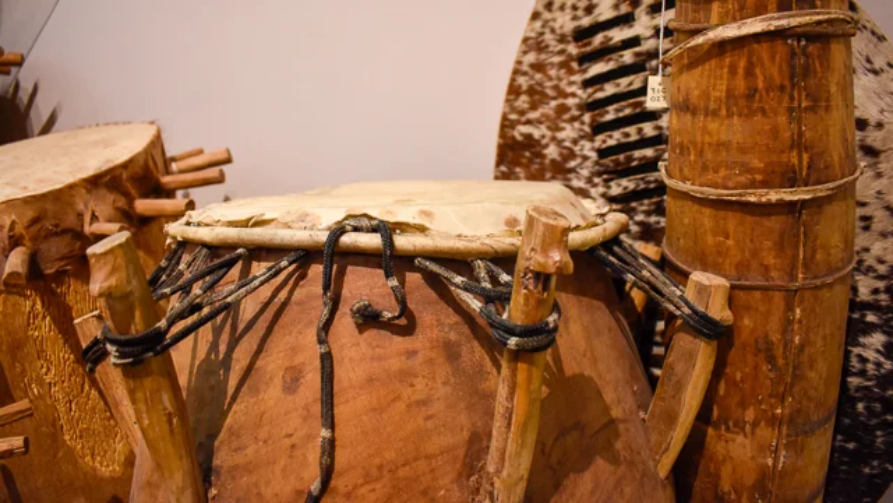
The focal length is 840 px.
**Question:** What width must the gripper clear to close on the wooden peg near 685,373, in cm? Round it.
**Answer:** 4 cm, roughly.

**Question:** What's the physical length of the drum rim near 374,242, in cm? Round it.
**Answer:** 32 cm.

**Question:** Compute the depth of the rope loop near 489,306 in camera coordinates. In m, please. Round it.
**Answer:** The camera is 0.56 m from the rope loop near 489,306.

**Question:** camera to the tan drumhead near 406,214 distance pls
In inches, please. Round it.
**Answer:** About 24 in.

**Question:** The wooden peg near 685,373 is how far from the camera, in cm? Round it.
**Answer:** Its depth is about 66 cm.

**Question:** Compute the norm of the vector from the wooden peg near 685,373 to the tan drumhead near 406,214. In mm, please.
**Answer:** Best guess: 253 mm.

